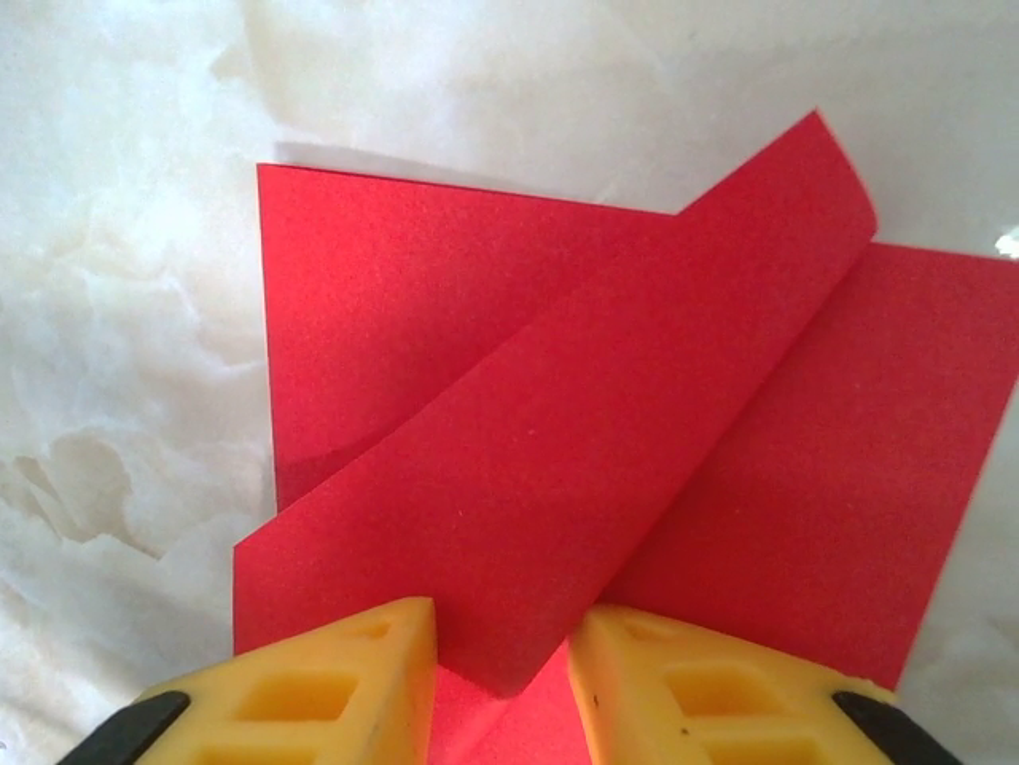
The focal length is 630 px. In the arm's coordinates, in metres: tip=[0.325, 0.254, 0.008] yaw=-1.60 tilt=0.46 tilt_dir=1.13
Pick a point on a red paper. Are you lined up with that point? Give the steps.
Red paper: pixel (507, 501)
Where the gripper would land: (514, 625)
Offset right in the picture ~ 0.001 m
Offset up in the picture ~ 0.023 m
Picture right, in the arm's axes = (cos(yaw), sin(yaw)) = (cos(-1.60), sin(-1.60)) = (-0.029, -1.000)
Picture up, in the arm's axes = (-sin(yaw), cos(yaw)) = (1.000, -0.029)
Move = offset right * picture right + offset up * picture up = 0.001 * (-0.029, -1.000) + 0.023 * (1.000, -0.029) = (0.023, -0.002) m
New position = tip + move = (0.325, 0.254) + (0.023, -0.002) = (0.348, 0.252) m
Length of the move = sqrt(0.023**2 + (-0.002)**2) = 0.023 m
Lined up (within 0.02 m)? 0.023 >= 0.02, so no
